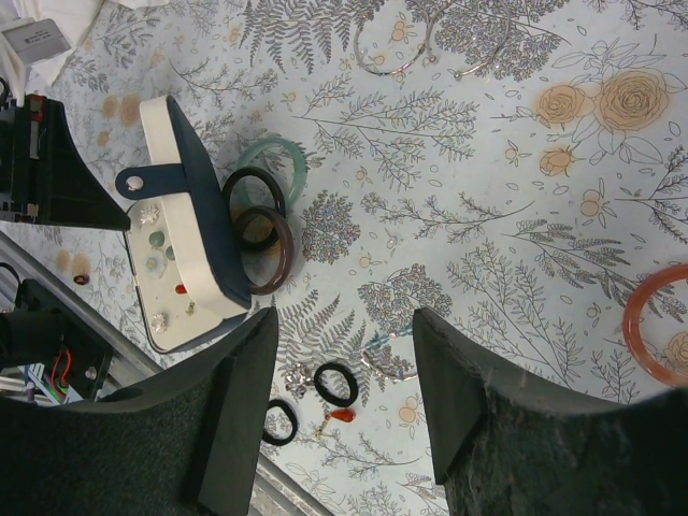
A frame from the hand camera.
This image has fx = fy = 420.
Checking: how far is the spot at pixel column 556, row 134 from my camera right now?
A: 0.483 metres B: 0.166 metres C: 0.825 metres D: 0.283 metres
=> D
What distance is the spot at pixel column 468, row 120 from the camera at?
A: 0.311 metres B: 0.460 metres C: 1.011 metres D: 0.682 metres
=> A
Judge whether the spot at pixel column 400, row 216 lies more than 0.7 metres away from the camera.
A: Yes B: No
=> B
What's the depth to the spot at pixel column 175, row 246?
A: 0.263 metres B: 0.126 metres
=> A
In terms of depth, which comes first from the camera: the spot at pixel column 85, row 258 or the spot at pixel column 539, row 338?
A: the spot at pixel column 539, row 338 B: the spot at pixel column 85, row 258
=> A
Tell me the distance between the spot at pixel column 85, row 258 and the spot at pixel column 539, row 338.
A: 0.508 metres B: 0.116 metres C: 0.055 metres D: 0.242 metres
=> A
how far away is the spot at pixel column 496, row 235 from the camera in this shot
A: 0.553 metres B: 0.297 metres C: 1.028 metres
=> B
